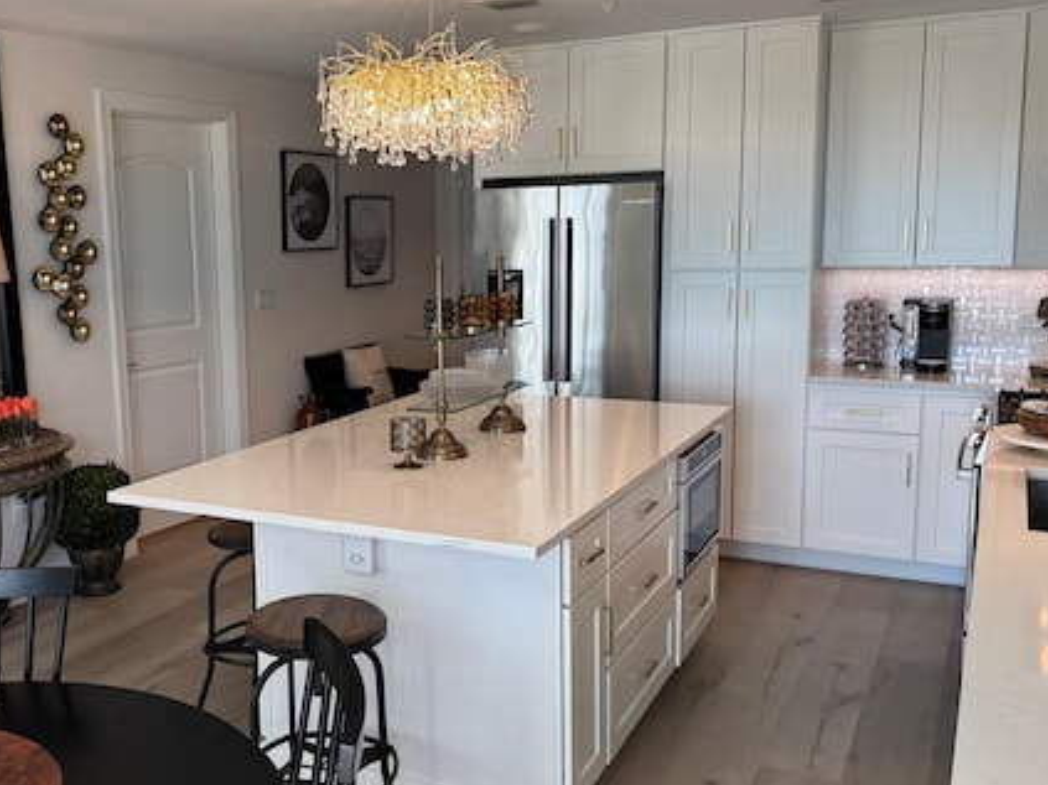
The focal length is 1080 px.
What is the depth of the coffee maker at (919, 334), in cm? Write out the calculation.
Edges: (924, 297), (924, 372)
Real size ≈ 33.4 cm
Size in pixels = 372 − 297 = 75 px
Depth = focal length × real size / size in pixels = 1080 × 33.4 / 75 = 481.0 cm
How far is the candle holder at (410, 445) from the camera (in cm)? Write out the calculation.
Edges: (408, 415), (408, 470)
Real size ≈ 15.7 cm
Size in pixels = 470 − 415 = 55 px
Depth = focal length × real size / size in pixels = 1080 × 15.7 / 55 = 308.3 cm
